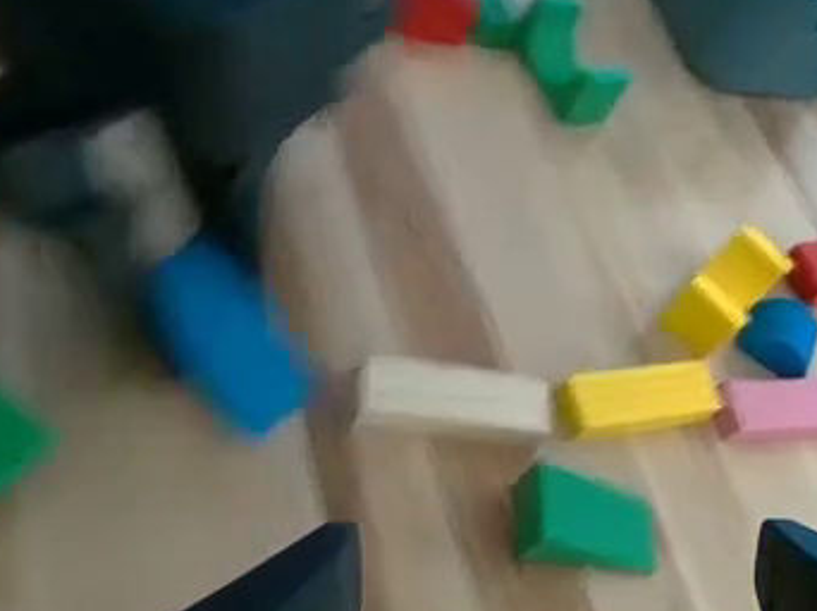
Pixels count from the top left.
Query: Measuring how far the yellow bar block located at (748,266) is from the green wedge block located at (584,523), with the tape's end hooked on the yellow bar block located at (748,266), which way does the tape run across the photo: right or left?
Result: left
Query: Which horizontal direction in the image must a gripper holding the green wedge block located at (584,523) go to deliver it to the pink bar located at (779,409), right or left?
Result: right
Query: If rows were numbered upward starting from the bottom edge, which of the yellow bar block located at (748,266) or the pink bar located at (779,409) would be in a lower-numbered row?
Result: the pink bar
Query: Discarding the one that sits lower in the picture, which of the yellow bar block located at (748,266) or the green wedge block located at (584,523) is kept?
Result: the yellow bar block
